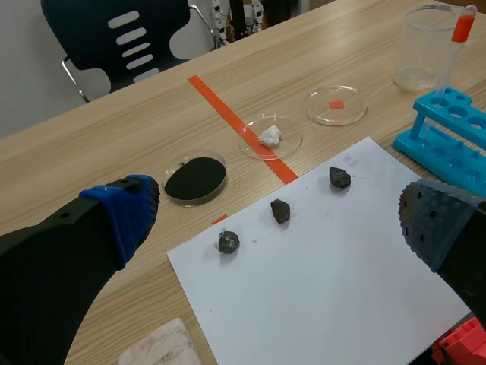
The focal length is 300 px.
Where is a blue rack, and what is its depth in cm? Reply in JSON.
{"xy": [444, 155], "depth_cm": 35.2}
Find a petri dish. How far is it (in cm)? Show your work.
Location: (332, 106)
Opposite edges: (304, 105), (367, 105)
Size in pixels = 367 - 304 = 63 px
Real size ~ 9.3 cm
Depth = focal length * real size / size in pixels = 300 * 9.3 / 63 = 44.3 cm
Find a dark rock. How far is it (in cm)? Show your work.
Location: (339, 178)
Opposite edges: (329, 177), (350, 177)
Size in pixels = 350 - 329 = 21 px
Real size ~ 2.5 cm
Depth = focal length * real size / size in pixels = 300 * 2.5 / 21 = 35.7 cm
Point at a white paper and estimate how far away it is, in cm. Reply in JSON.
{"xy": [328, 288], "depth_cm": 28.7}
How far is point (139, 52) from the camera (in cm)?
108.1
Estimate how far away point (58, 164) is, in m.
0.454
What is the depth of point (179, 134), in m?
0.461
